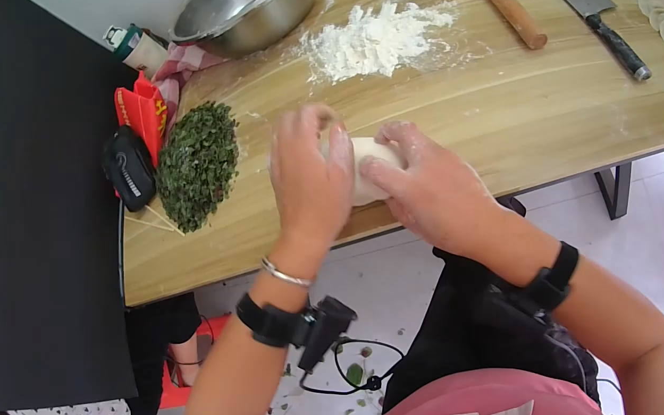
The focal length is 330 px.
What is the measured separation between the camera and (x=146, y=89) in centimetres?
50.4

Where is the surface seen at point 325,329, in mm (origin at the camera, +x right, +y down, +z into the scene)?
(-8, 113, 291)

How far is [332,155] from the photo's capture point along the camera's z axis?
0.277 m

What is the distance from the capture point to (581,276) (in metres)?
0.213

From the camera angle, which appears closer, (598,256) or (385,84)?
(385,84)

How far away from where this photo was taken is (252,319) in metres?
0.272

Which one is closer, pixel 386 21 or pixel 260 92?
pixel 386 21

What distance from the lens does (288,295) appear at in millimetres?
279

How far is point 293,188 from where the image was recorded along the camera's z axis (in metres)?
0.282

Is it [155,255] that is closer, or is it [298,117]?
[298,117]

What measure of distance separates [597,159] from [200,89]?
636 millimetres

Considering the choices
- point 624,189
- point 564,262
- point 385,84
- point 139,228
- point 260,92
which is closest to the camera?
point 564,262

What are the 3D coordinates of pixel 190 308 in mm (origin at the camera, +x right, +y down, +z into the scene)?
(-488, 326, 1000)

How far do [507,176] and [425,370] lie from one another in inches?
12.77

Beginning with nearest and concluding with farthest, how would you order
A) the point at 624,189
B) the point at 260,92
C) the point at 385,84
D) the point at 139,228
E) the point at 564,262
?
the point at 564,262, the point at 385,84, the point at 260,92, the point at 139,228, the point at 624,189

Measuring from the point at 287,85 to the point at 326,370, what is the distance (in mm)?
927

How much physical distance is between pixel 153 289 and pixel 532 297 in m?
0.543

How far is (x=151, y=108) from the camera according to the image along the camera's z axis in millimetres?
482

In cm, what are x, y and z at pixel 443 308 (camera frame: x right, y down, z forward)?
(17.4, 15.8, 47.9)

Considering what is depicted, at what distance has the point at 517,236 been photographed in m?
0.245

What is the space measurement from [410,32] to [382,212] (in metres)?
0.254

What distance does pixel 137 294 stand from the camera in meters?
0.505

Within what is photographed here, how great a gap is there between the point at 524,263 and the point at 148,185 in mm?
571
